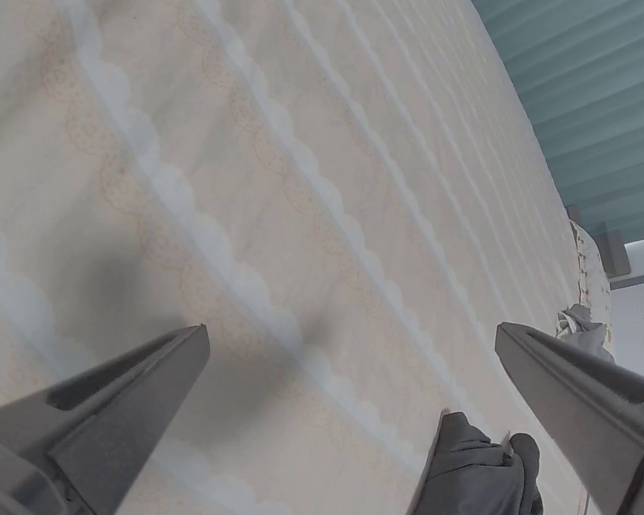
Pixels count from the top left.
A string stretched from the surface at 544,232 to the surface at 260,325 would measure 0.789 meters.
The distance separating the surface at 313,457 and the surface at 593,157 is roughly 1.827 meters.
The depth of the surface at 260,325 is 0.153 meters.
